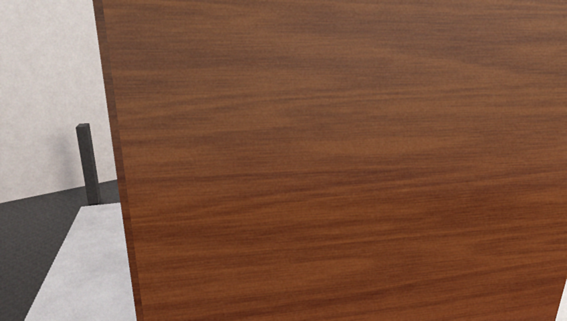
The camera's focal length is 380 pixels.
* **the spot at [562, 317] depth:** 501mm.
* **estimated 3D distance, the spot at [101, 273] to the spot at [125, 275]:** 40mm.
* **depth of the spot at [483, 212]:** 296mm.
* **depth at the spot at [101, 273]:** 589mm.
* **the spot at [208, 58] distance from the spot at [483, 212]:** 235mm.
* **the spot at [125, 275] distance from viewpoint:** 585mm.
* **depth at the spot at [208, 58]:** 224mm.
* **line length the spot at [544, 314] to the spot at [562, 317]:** 216mm.
